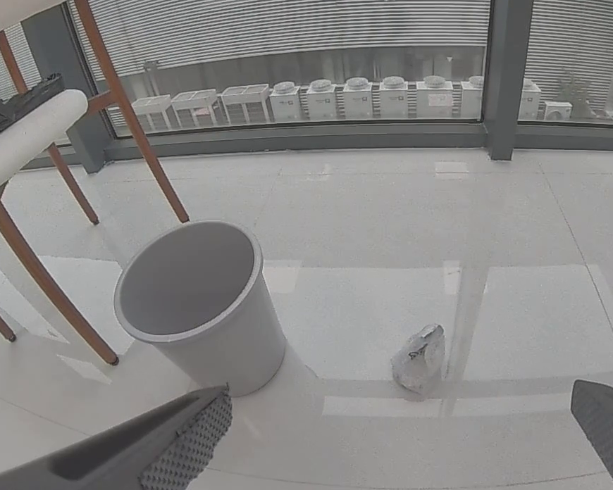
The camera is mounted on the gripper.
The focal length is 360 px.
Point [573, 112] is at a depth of 92.2 cm.
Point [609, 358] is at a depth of 49.3 cm.
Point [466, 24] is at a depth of 86.0 cm.
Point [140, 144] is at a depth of 84.1 cm.
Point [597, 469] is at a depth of 38.3 cm.
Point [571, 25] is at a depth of 74.6 cm.
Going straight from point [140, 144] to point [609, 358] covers 108.2 cm.
